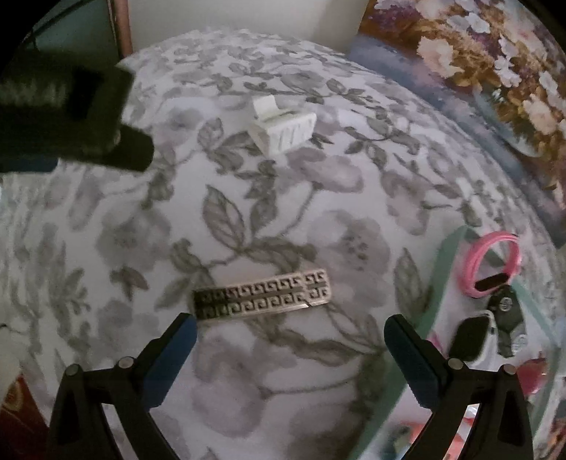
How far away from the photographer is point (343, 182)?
0.582ft

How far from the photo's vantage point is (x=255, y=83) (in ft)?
0.81

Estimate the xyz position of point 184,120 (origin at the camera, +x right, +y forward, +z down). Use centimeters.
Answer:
(-10.3, 20.3, -11.7)

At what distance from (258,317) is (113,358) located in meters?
0.11

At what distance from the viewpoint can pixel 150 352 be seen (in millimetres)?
67

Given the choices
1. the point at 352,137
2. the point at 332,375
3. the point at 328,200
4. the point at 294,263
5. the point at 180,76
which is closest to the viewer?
the point at 332,375

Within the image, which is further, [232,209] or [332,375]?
[232,209]

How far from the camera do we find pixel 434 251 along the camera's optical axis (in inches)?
6.14

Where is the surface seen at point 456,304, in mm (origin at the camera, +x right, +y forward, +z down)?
(138, 133, 56)

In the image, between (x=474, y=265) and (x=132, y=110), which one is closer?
(x=474, y=265)

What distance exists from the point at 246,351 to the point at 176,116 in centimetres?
23.6

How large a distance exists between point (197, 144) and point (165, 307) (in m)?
0.14

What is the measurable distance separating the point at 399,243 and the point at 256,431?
0.538 feet

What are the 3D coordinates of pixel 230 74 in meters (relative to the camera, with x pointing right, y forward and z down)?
(-0.075, 0.259, -0.221)

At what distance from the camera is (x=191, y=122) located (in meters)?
0.20

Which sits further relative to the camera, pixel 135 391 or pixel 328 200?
pixel 328 200

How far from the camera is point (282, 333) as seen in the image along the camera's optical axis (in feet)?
0.40

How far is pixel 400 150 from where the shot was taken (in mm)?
206

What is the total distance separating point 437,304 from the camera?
0.361ft

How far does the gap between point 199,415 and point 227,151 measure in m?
0.20

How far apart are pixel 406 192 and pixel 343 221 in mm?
75

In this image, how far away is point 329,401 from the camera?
4.11 inches

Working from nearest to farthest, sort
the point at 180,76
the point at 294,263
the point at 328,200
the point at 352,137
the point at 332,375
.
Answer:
the point at 332,375
the point at 294,263
the point at 328,200
the point at 352,137
the point at 180,76
